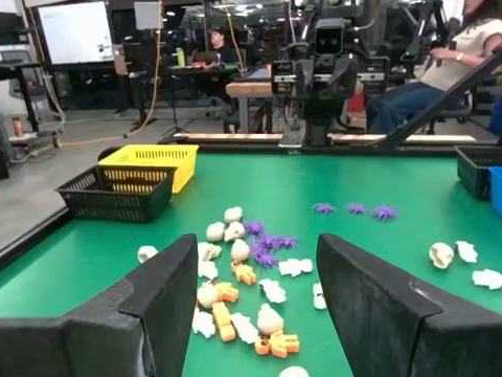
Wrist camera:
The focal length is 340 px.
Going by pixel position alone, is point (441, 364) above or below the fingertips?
below
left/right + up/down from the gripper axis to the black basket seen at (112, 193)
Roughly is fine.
left 166 mm, then down 105 mm
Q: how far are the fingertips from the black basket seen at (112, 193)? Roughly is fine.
389 mm
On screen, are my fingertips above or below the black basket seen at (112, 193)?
below
